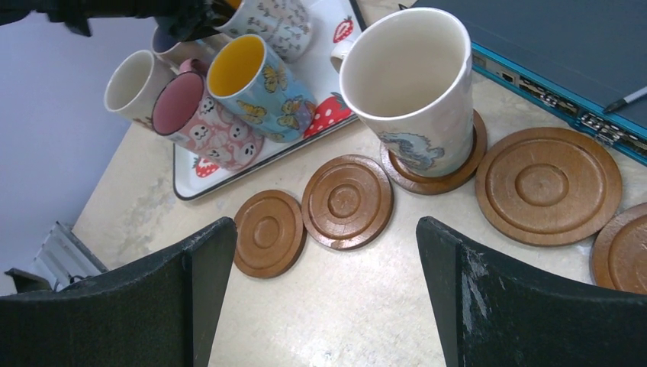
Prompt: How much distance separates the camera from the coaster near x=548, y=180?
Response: roughly 0.289 metres

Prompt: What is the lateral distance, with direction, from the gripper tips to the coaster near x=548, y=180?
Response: right by 0.195 metres

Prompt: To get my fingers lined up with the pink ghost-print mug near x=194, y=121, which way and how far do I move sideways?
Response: left by 0.150 metres

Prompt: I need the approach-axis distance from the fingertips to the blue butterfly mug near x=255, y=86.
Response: roughly 0.217 metres

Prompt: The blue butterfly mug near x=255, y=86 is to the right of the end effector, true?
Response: no

